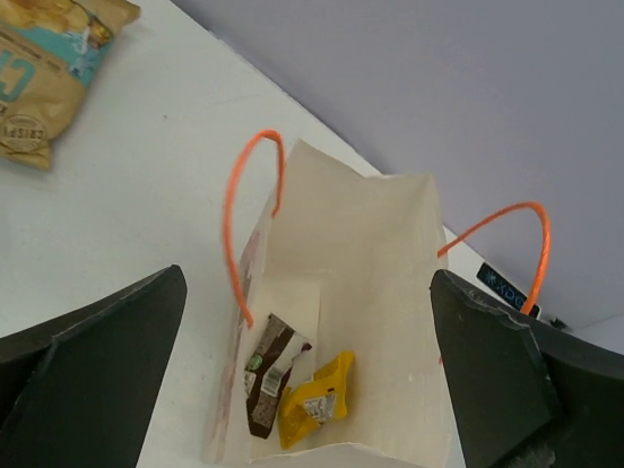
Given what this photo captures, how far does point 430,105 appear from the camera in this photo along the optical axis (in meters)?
0.562

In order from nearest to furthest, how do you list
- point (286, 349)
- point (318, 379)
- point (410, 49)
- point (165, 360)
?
point (165, 360)
point (318, 379)
point (286, 349)
point (410, 49)

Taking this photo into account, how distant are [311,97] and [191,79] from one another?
17.9cm

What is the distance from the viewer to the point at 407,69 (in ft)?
1.795

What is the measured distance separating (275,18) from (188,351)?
459mm

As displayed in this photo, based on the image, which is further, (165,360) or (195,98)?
(195,98)

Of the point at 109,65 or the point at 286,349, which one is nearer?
the point at 286,349

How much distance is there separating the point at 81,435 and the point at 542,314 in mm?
706

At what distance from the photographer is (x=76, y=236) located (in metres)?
0.507

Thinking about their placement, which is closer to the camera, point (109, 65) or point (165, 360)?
point (165, 360)

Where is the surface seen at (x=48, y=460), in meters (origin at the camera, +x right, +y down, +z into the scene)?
(-0.047, 0.040, 0.079)

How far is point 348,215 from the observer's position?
15.43 inches

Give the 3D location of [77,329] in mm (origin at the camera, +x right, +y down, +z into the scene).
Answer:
(-48, 20, 92)

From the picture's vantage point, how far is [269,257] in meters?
0.491

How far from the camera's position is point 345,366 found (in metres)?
0.422

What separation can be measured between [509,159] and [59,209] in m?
0.542

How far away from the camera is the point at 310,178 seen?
0.350 metres

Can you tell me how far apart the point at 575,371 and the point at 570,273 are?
2.024 feet

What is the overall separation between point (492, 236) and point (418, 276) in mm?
329

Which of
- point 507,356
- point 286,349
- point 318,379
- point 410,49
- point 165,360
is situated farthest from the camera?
point 410,49

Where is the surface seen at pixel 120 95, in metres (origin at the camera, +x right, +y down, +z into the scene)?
(-0.259, -0.188, 0.603)

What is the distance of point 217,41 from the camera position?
69.5 centimetres

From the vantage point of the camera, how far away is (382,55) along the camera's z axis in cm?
55.5
